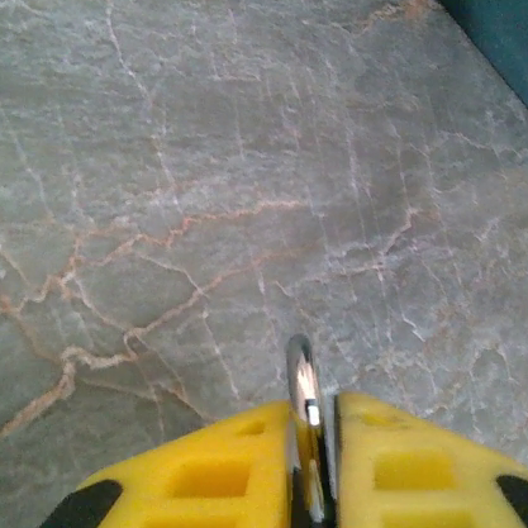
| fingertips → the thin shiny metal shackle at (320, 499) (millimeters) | 24 |
